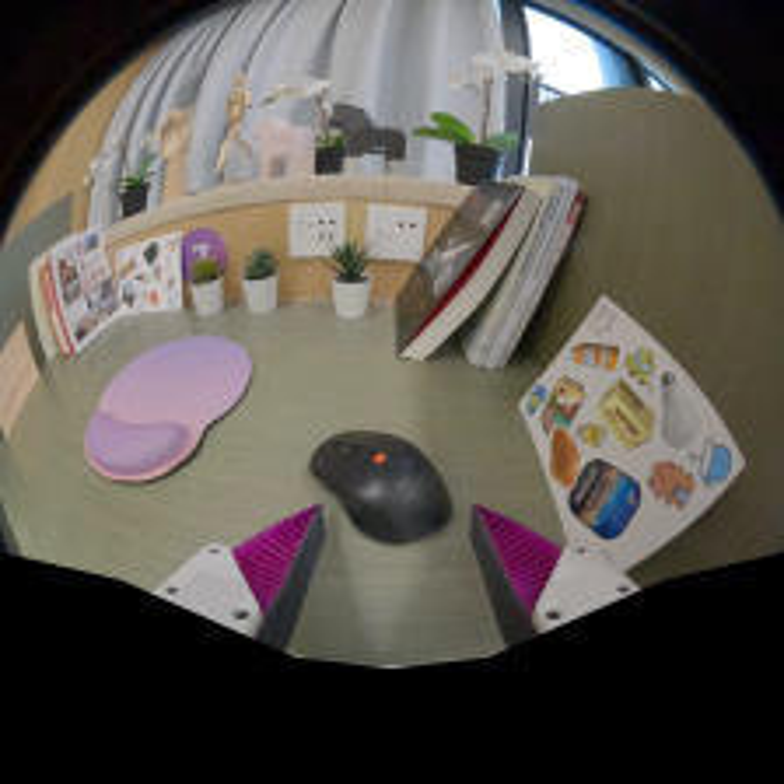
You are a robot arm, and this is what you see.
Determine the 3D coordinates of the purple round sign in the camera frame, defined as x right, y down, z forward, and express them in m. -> (-0.335, -0.259, 0.410)
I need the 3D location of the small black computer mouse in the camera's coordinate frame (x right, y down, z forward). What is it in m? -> (-0.002, 0.062, 0.183)
